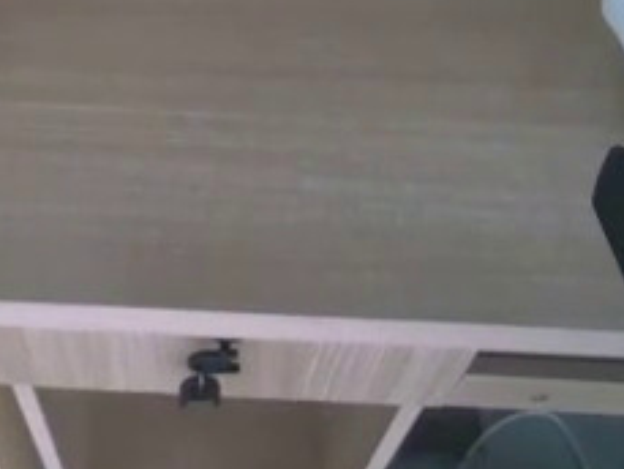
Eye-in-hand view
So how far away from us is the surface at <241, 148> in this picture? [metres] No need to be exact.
0.51
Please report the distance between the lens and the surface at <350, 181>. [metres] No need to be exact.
0.51
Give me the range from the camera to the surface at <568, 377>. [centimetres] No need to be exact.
58
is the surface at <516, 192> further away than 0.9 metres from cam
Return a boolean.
false
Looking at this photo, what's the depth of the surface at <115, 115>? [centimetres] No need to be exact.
51
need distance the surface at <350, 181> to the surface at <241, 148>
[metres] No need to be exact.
0.06
